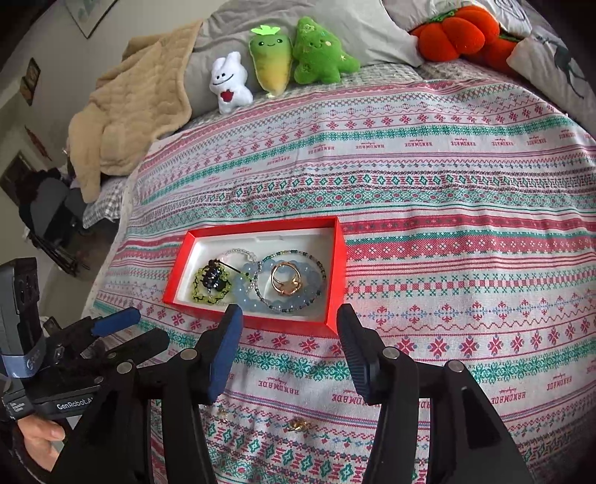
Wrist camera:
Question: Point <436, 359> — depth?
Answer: 14.0 cm

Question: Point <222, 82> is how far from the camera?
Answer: 49.2 cm

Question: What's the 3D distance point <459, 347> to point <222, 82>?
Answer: 73.4 cm

